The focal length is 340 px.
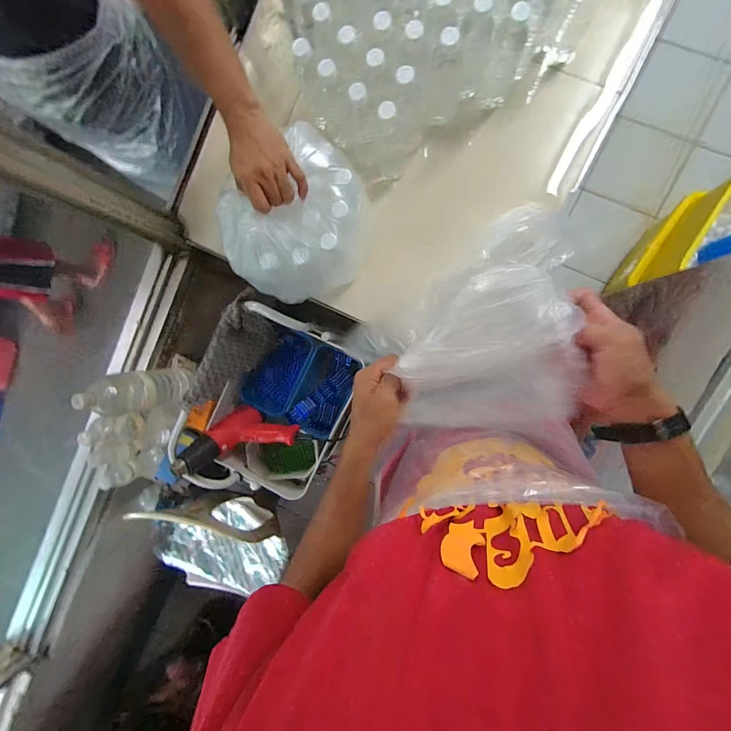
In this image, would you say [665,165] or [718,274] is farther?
[665,165]

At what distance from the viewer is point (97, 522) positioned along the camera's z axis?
0.98 metres

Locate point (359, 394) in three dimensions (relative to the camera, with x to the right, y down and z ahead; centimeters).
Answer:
(-0.8, 3.5, 40.7)

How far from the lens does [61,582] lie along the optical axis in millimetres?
983

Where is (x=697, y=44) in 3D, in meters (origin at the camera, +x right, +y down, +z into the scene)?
(1.272, -1.229, 1.285)

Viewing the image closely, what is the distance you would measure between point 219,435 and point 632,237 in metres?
1.73

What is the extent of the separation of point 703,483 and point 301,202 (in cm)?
61.1

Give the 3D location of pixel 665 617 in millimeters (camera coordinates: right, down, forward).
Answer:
(170, 143, 190)

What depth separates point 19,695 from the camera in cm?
103.7

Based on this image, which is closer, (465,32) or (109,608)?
(465,32)

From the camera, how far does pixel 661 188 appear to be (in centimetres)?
132.4

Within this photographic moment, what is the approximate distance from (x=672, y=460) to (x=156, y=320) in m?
1.02

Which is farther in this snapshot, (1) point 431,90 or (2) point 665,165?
(2) point 665,165

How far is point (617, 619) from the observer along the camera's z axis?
0.20 m

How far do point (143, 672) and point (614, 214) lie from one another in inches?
114.50

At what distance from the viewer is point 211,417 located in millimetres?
847

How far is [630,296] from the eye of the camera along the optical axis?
40.00 inches

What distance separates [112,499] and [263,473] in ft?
1.74

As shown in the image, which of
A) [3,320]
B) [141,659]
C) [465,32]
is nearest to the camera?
[465,32]

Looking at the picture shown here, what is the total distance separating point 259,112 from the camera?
0.47m

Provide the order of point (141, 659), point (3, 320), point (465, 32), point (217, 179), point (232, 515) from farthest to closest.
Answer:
point (3, 320) → point (141, 659) → point (232, 515) → point (217, 179) → point (465, 32)

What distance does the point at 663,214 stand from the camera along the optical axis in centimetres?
133.0

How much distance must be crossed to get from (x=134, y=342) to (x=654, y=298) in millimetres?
1363
